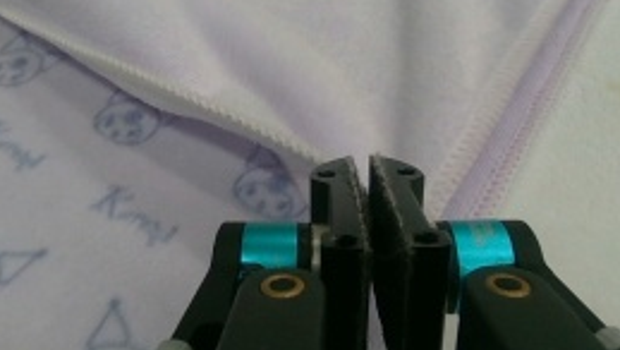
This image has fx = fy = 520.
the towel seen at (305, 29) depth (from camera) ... 18.1 cm
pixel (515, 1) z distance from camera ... 18.6 cm
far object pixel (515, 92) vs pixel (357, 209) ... pixel (515, 92)
